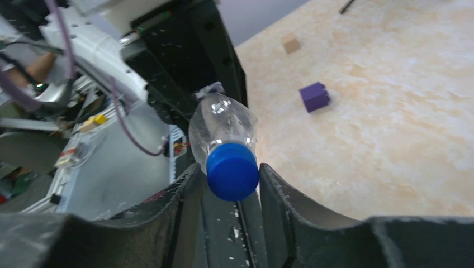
<question>In the picture, does the path from the blue cap at x=231, y=164 to the purple cube at x=314, y=97 go down or up?</question>
<answer>Up.</answer>
<question>Moving the purple cube at x=314, y=97 toward the blue cap at x=231, y=164: is that a move to the left or to the right in this view?</question>
<answer>Left.</answer>
<question>To be at the blue cap at x=231, y=164, must the purple cube at x=314, y=97 go farther from the camera or closer to it?</question>
<answer>Closer.</answer>
